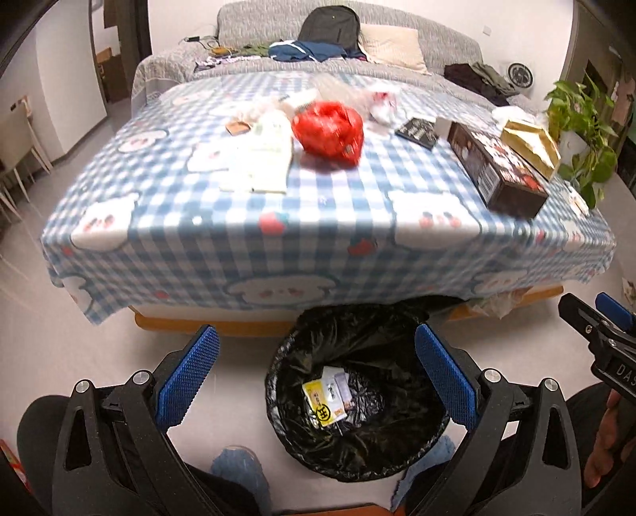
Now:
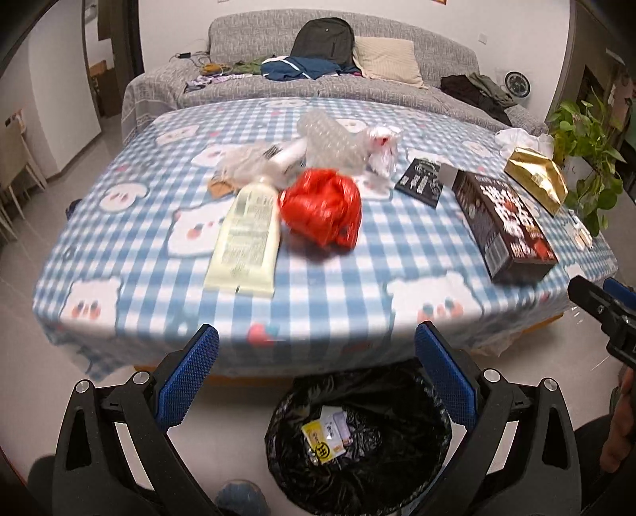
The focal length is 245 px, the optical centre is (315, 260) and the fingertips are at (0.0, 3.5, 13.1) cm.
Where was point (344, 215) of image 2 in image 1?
[348, 132]
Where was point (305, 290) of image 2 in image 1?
[314, 190]
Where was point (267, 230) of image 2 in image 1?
[281, 147]
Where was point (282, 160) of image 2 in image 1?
[293, 102]
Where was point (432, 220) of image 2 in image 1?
[428, 157]
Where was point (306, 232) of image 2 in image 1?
[316, 144]
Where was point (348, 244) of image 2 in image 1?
[353, 159]
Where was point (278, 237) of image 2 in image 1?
[291, 154]
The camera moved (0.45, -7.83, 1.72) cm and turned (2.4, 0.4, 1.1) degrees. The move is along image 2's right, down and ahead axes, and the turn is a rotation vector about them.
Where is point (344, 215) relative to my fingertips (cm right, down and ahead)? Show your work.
In image 1: (348, 132)
Lens distortion: too large to triangulate
Depth ≈ 20.2 cm
Right of the camera = (x − centre x) × depth / focal length = (344 − 315) × 20.2 / 245 = 2.4 cm
Down from the camera = (y − centre y) × depth / focal length = (215 − 260) × 20.2 / 245 = -3.7 cm
Offset = (right, down, depth) − fingertips = (2.4, -3.7, 20.2) − (0.0, 3.5, 13.1) = (2.4, -7.2, 7.1) cm
Between the fingers? no
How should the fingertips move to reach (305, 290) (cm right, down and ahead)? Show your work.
In image 1: (314, 190)
Lens distortion: small
Without the rotation = (314, 190) rotated by (-2.4, -0.4, -1.1) degrees = (311, 201)
Shift in y = 201 − 290 = -89 px
Pixels from centre = 201 − 260 = -59 px
Depth = (focal length × move down − pixels from centre × move ahead) / shift = (245 × (-7.83) − (-59) × 1.72) / (-89) = (-1918.35 − (-101.48)) / (-89) = -1816.87 / (-89) = 20.4 cm
Right of the camera = (x − centre x) × depth / focal length = (305 − 315) × 20.4 / 245 = -0.8 cm
Down from the camera = (y − centre y) × depth / focal length = (290 − 260) × 20.4 / 245 = 2.5 cm
Offset = (right, down, depth) − fingertips = (-0.8, 2.5, 20.4) − (0.0, 3.5, 13.1) = (-0.8, -1.0, 7.3) cm
Between the fingers? no
